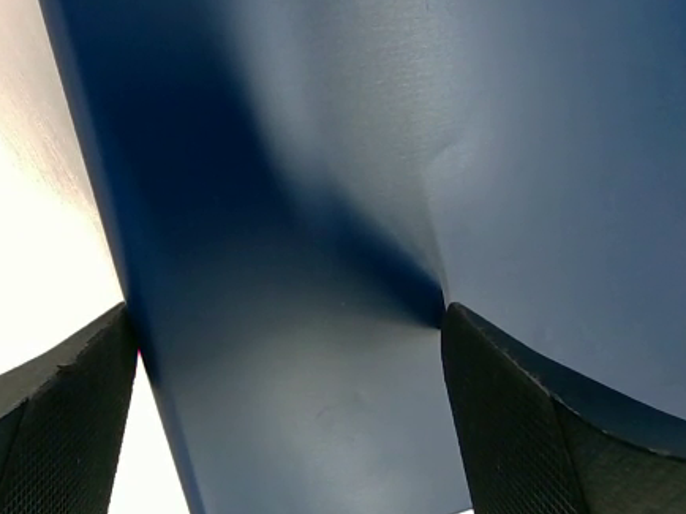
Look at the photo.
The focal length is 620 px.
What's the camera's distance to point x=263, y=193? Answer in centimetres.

12.1

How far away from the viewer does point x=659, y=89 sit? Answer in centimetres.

14.1

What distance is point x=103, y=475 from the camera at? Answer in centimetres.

11.7

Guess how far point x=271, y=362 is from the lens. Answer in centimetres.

14.1

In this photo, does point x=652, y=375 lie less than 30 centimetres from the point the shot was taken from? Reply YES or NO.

YES.

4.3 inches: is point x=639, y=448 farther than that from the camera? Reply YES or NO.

NO.

